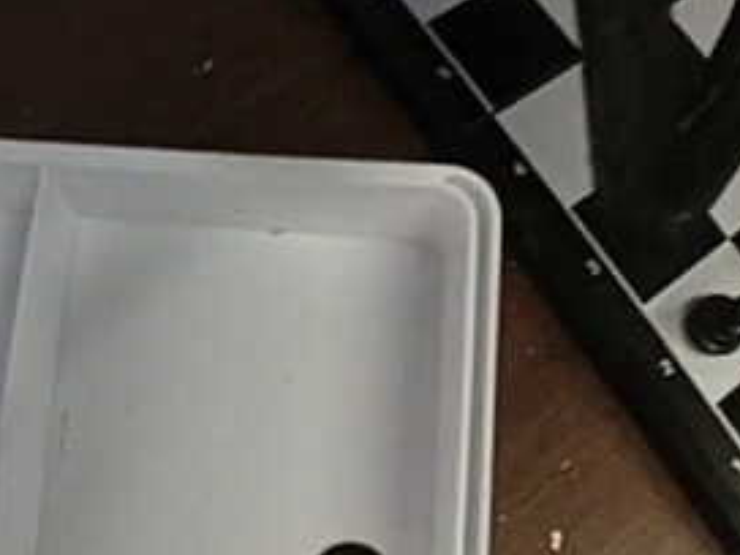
Depth estimate for the spot at (300,205), please. Measure in centimeters. Tell me briefly. The spot at (300,205) sits about 22.2 centimeters away.
Straight-line distance, the spot at (257,53) to the spot at (180,270)? Measure in centimeters. Tell me briefly. roughly 6.9 centimeters
Camera distance of the spot at (257,53)? Measure in centimeters. Tell me briefly. It's roughly 25.8 centimeters from the lens.
